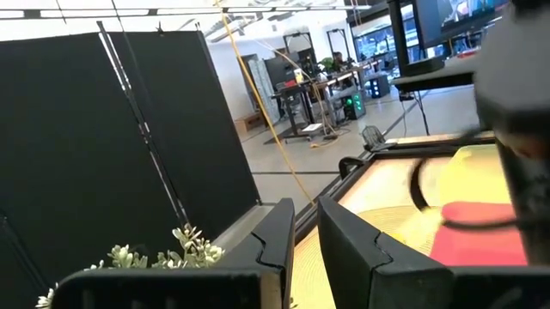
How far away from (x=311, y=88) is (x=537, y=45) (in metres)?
4.750

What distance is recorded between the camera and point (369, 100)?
5208 millimetres

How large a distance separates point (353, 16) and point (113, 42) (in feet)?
14.441

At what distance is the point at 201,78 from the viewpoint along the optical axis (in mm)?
2524

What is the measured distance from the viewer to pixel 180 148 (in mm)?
2266

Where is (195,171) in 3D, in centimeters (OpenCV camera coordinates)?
(-69.5, 11.4, 236.0)

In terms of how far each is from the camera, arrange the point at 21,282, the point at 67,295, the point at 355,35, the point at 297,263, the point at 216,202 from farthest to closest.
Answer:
the point at 355,35 → the point at 216,202 → the point at 21,282 → the point at 297,263 → the point at 67,295

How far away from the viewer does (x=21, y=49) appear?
58.87 inches

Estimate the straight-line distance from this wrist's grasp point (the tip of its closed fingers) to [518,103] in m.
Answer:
0.099

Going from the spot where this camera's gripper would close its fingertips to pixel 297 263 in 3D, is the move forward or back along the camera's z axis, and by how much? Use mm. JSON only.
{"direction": "forward", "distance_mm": 359}

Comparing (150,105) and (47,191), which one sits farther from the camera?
(150,105)

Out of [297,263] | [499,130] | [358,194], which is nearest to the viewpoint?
[499,130]

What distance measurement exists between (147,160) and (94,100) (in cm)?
51.0

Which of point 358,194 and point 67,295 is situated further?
point 358,194

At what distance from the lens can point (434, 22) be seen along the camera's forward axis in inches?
41.32

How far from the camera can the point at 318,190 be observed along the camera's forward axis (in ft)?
9.234

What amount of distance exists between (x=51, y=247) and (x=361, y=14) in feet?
17.585

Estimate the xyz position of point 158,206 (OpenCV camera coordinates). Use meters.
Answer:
(-0.881, 0.361, 2.055)

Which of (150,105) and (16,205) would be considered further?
(150,105)

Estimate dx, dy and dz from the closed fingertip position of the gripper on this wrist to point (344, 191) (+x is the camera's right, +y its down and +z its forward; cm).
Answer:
(14.9, 6.2, 55.4)

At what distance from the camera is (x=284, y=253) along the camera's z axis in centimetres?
6.4

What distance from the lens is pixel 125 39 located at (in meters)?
1.981

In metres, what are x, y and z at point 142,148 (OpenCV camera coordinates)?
(-0.977, -0.064, 2.003)

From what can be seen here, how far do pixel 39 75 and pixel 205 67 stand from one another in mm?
1298

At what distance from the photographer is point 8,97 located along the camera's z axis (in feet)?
4.681

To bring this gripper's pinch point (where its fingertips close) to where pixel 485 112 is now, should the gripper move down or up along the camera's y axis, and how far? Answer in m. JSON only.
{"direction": "up", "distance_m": 0.039}

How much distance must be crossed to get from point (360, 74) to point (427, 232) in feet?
16.519
